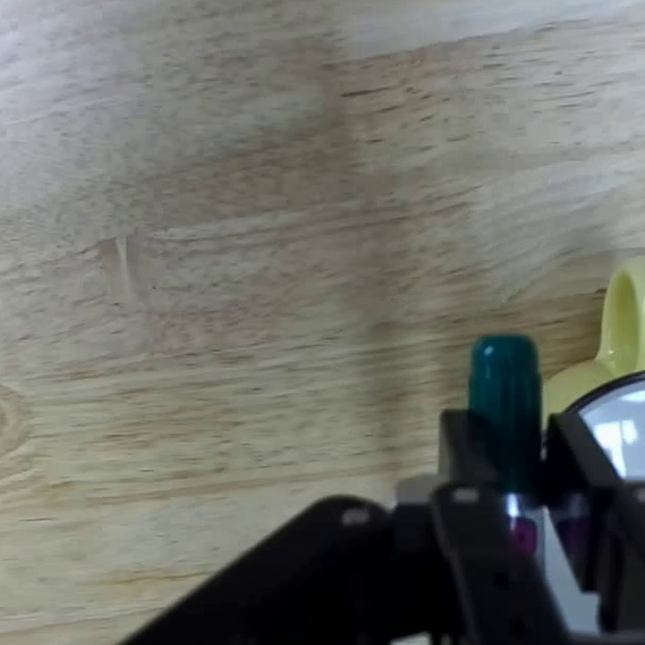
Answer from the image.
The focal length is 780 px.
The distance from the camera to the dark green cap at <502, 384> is 0.170 metres.
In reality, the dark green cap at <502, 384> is 0.014 metres wide.
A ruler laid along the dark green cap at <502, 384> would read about 0.035 metres.
